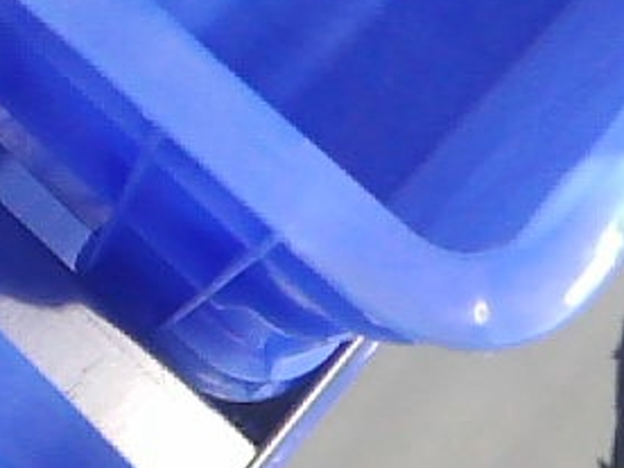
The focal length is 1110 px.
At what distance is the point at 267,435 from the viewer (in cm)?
32.6

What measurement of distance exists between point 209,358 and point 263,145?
13.6cm

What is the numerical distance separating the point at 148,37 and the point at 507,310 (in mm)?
75

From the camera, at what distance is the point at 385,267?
0.184 m

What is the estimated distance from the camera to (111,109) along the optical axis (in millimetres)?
199

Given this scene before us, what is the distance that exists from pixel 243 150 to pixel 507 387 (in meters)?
1.098

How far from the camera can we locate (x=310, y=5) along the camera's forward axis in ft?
1.244

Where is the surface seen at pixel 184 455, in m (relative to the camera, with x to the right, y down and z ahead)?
(-0.034, 0.059, 0.304)

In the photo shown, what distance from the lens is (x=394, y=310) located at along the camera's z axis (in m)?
0.183

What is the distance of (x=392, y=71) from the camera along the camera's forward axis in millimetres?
383

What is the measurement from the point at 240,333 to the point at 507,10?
18.0 cm

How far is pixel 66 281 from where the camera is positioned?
304mm

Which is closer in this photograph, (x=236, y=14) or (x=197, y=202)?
(x=197, y=202)

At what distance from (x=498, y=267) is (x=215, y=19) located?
0.204 m

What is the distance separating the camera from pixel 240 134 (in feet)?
0.599

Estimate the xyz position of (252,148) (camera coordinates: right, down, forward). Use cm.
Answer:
(-1.0, -1.4, 18.3)

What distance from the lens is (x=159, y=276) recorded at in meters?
0.268

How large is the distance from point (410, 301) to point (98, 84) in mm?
65

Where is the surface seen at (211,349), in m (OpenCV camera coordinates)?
(-0.027, 0.031, 0.302)
